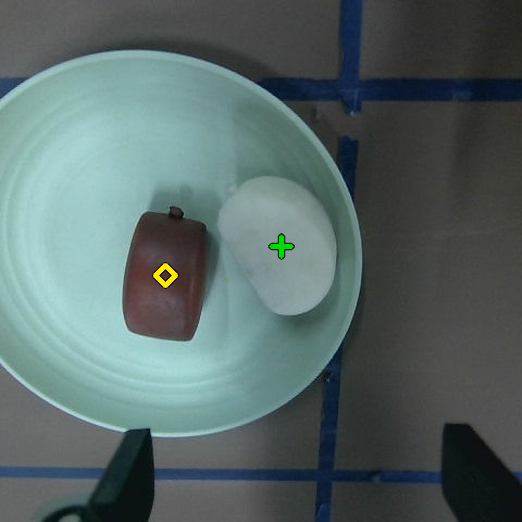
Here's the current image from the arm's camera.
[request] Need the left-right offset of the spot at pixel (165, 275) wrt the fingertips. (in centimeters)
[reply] From here, 5.3 centimeters to the left.
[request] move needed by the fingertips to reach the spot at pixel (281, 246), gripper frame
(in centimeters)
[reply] Travel 0.2 centimeters to the left, 5.8 centimeters up and 6.6 centimeters forward.
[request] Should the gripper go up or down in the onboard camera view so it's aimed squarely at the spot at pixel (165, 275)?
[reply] Up, as the camera sees it.
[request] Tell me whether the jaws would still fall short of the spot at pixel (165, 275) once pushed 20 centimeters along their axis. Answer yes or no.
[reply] No.
